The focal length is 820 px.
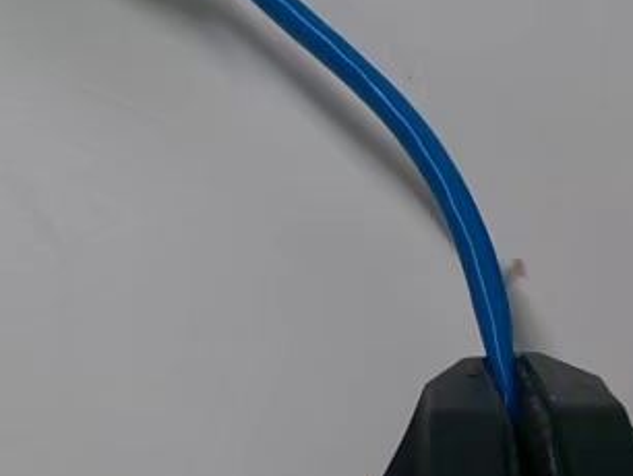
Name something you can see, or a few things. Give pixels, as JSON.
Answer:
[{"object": "blue cable", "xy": [389, 102]}]

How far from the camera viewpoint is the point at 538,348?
108 millimetres

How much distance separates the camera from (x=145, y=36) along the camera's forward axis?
158 mm

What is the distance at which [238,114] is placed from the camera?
143mm

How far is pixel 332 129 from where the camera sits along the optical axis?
0.138 meters

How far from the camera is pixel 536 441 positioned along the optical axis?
0.240 feet

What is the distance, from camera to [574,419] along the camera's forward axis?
0.071m

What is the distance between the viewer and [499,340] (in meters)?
0.097

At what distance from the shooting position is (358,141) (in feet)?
0.443

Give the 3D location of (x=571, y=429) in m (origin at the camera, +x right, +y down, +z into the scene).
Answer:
(0.023, 0.017, 0.070)

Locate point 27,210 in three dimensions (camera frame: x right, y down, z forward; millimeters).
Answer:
(-46, -4, 141)
